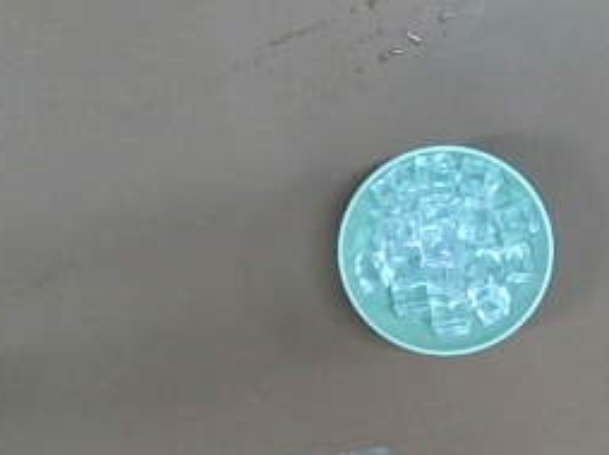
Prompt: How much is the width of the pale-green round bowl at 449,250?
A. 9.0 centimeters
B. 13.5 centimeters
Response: B.

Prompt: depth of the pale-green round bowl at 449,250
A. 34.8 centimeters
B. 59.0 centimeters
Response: B.

